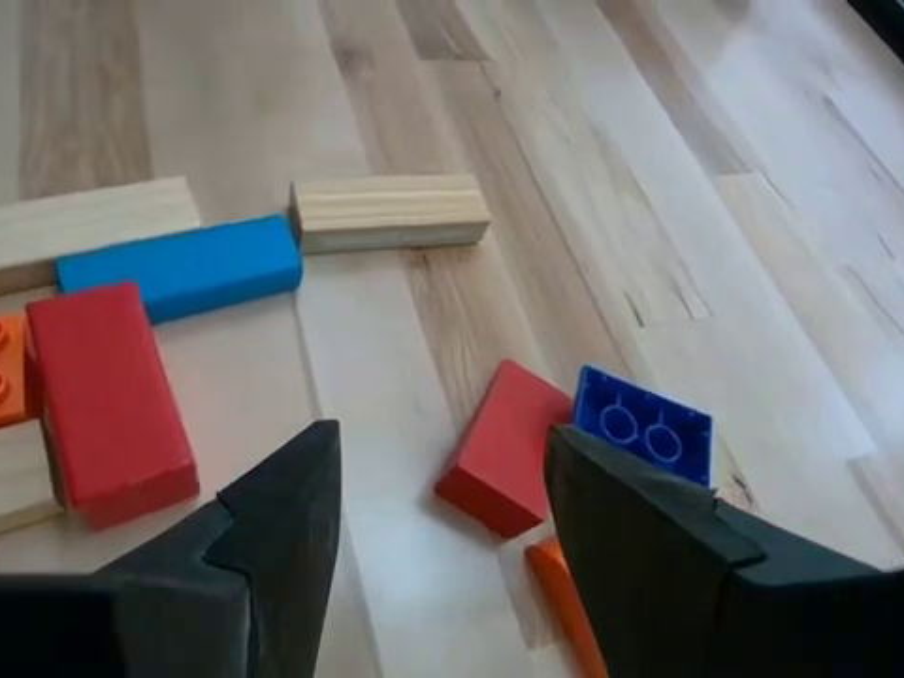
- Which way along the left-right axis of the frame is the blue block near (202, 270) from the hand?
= left
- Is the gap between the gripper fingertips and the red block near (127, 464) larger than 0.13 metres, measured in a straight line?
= no
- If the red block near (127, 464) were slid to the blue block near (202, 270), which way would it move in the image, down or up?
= up
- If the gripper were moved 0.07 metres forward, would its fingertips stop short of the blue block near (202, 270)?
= yes
